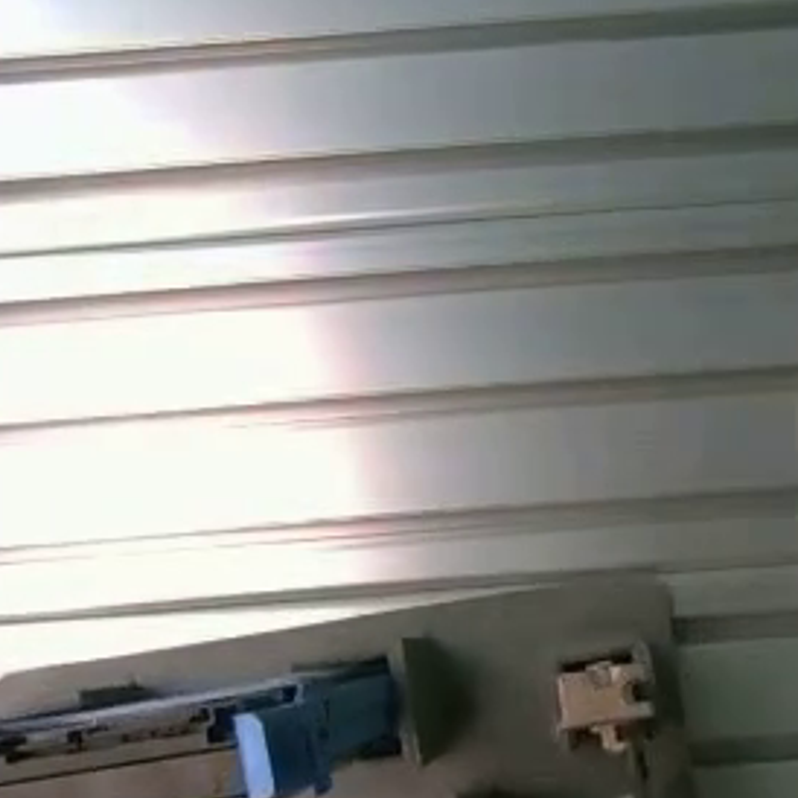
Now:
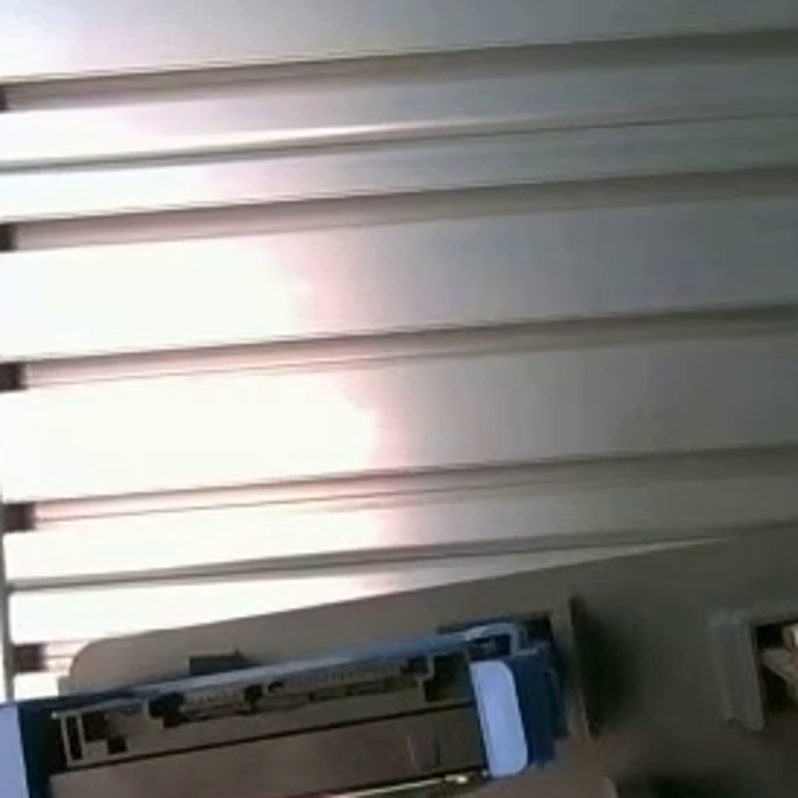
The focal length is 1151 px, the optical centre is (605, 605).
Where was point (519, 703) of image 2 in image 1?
[269, 747]
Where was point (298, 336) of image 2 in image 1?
[195, 406]
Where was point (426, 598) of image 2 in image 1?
[299, 635]
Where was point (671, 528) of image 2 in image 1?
[513, 574]
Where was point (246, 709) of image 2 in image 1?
[72, 748]
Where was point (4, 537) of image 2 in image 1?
out of view
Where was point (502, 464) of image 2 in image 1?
[365, 518]
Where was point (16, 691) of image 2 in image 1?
out of view
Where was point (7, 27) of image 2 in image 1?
out of view
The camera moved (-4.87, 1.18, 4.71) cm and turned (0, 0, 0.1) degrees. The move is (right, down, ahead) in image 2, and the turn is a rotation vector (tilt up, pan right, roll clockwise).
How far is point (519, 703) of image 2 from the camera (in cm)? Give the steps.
In image 1: (269, 747)
Lens distortion: small
Corrected for the turn = (269, 747) rotated by (0, 0, -0.1) degrees = (269, 748)
Shift in x = 269 - 519 = -250 px
Pixels from centre = 269 - 605 = -336 px
Depth = (focal length · move right - pixels from centre · move ahead) / shift = (1151 · (-4.87) - (-336) · 4.71) / (-250) = (-5605.37 - (-1582.56)) / (-250) = -4022.81 / (-250) = 16.1 cm
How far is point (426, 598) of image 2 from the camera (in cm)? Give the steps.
In image 1: (299, 635)
Lens distortion: small
Corrected for the turn = (299, 635) rotated by (0, 0, -0.1) degrees = (299, 636)
Shift in x = 299 - 426 = -127 px
Pixels from centre = 299 - 605 = -306 px
Depth = (focal length · move right - pixels from centre · move ahead) / shift = (1151 · (-4.87) - (-306) · 4.71) / (-127) = (-5605.37 - (-1441.26)) / (-127) = -4164.11 / (-127) = 32.8 cm
